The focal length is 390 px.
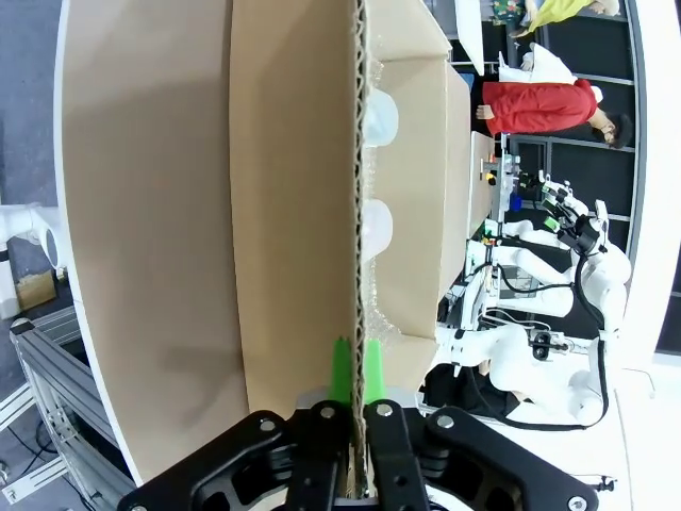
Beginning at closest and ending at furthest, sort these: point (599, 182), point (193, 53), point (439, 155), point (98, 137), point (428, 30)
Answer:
point (98, 137) → point (193, 53) → point (428, 30) → point (439, 155) → point (599, 182)

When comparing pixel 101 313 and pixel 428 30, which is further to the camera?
pixel 428 30

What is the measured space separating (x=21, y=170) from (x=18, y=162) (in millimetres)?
25

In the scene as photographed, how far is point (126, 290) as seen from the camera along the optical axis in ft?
0.640

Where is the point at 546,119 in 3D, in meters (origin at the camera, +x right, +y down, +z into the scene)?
(1.279, -0.882, 2.057)

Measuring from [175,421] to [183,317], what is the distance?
7.3 centimetres

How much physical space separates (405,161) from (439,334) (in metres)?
0.806

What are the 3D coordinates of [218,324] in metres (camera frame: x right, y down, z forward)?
(-0.087, 0.045, 0.265)

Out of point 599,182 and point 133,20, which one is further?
point 599,182

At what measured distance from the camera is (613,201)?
12.913 feet

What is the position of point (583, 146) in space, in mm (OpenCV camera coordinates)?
(2953, -1401, 3907)

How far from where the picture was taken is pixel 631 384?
150.04 inches

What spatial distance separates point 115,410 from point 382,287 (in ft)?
1.253

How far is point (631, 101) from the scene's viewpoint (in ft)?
11.293

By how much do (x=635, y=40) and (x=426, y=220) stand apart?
16.524 feet

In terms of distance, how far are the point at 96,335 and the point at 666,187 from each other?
5293 mm

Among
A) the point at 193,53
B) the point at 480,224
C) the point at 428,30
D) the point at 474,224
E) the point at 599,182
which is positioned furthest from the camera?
the point at 599,182

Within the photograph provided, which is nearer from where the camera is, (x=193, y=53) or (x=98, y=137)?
(x=98, y=137)

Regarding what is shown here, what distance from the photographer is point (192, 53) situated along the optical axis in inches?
8.36

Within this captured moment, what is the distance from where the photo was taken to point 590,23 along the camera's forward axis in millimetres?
3377

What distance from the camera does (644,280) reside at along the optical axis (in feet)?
12.579

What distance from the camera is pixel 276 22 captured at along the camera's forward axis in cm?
20.5

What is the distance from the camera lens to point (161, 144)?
204 mm
